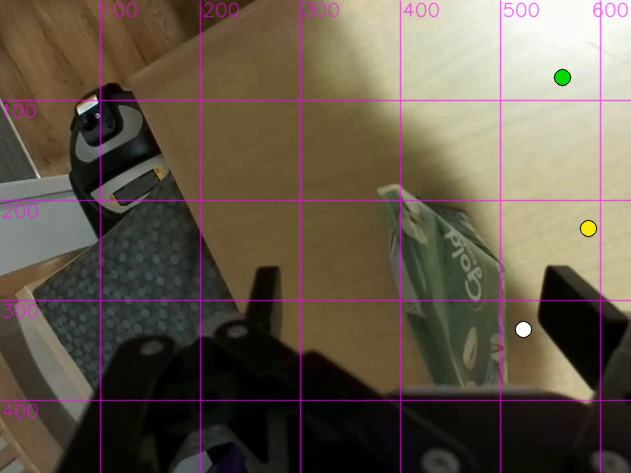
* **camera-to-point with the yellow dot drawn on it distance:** 30.3 cm
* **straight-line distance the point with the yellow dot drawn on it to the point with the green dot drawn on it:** 9.5 cm
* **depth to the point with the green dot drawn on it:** 29.1 cm
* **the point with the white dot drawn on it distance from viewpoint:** 32.5 cm
